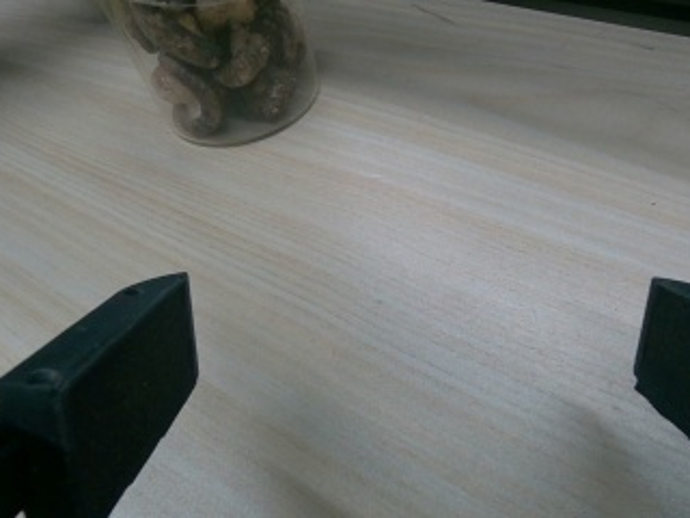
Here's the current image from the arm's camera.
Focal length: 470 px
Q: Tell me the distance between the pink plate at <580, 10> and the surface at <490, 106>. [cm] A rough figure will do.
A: I don't see a pink plate.
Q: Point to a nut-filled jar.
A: <223, 65>
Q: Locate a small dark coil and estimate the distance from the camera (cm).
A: This image doesn't seem to have a small dark coil in it.
